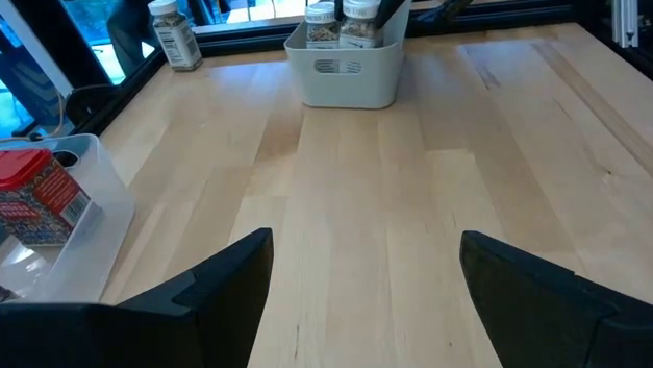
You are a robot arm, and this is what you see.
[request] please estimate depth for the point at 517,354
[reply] about 7.7 centimetres
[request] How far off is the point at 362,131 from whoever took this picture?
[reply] about 39.2 centimetres
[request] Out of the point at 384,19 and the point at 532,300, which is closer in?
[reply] the point at 532,300
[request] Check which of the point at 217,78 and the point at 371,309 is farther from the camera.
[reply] the point at 217,78
